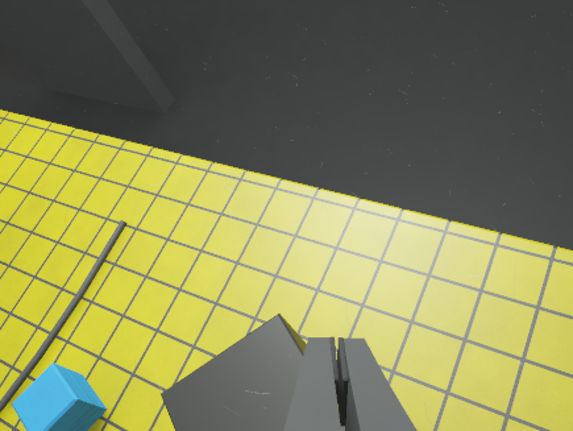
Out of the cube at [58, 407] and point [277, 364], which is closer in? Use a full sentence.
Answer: In the comparison between the cube at [58, 407] and point [277, 364], the closer to the camera is point [277, 364].
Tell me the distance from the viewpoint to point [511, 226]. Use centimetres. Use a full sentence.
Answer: Relative to the camera, point [511, 226] sits at a depth of 123.7 centimeters.
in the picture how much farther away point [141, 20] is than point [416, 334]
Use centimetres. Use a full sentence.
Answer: Compared with point [416, 334], point [141, 20] is farther from the lens by 181.8 centimeters.
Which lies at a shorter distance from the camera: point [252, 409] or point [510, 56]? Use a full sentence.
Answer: The nearer to the camera, of point [252, 409] and point [510, 56], is point [252, 409].
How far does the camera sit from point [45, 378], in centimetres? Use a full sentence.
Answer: Along the camera's viewing axis, point [45, 378] is 27.9 centimeters out.
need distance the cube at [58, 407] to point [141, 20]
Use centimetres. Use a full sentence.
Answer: Measured in 3D, the distance from the cube at [58, 407] to point [141, 20] is 204.2 centimeters.
